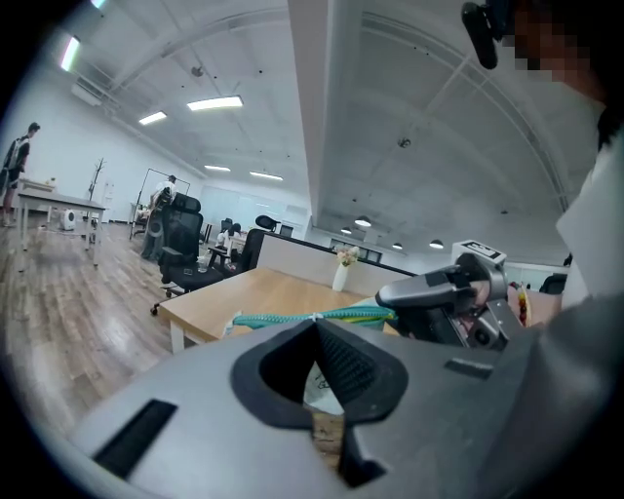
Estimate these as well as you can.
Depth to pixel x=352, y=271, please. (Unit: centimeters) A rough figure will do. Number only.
103
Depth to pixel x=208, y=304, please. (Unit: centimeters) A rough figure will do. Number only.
35
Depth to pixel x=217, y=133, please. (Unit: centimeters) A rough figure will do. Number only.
325
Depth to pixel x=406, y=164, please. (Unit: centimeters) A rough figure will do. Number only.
291
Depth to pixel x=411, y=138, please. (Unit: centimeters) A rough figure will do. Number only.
219
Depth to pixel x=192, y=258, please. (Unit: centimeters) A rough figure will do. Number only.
132
